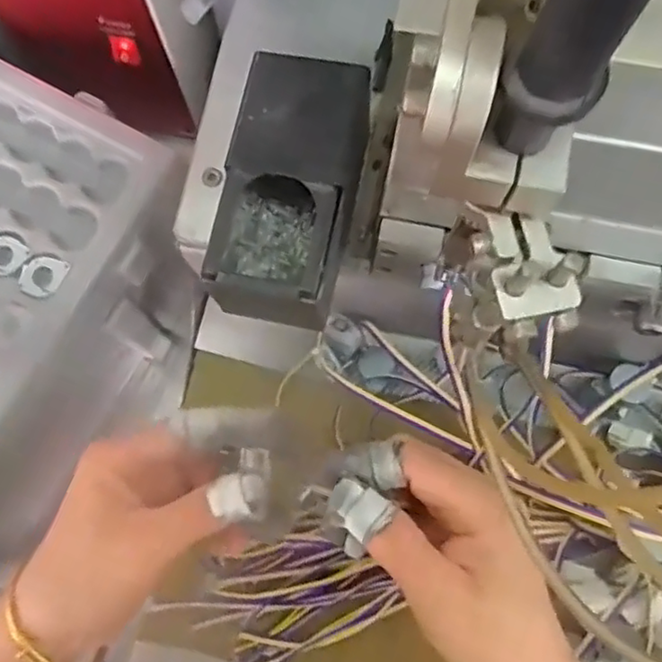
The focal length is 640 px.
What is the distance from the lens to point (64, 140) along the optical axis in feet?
1.326

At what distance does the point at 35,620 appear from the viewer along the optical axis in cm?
24.6

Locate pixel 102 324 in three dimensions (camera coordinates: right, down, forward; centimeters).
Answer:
(-14.2, -0.4, 39.3)

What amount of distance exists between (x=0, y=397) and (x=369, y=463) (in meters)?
0.233

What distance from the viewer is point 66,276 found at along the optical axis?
0.378 metres

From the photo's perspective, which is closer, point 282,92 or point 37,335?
point 282,92

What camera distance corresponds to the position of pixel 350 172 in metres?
0.281

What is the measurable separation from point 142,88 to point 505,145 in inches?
19.39

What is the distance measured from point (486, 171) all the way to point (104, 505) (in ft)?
0.617

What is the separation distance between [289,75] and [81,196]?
17.8 cm

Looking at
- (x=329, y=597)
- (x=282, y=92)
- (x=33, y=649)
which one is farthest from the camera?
(x=329, y=597)

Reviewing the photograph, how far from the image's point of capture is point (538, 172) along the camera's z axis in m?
0.169

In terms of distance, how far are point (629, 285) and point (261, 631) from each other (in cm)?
29.6

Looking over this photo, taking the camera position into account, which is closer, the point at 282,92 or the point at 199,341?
the point at 282,92

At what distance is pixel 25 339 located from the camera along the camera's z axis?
36.7cm

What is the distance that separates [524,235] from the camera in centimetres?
18.8

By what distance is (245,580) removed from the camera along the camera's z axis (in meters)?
0.399

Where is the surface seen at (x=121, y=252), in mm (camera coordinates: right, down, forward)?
(-124, -46, 375)

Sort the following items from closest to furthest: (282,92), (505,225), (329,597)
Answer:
1. (505,225)
2. (282,92)
3. (329,597)

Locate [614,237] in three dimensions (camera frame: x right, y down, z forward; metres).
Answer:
(0.118, -0.039, 0.279)

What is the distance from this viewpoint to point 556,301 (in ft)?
0.599

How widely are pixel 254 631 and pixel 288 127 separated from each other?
0.304m

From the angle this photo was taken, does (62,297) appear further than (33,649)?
Yes
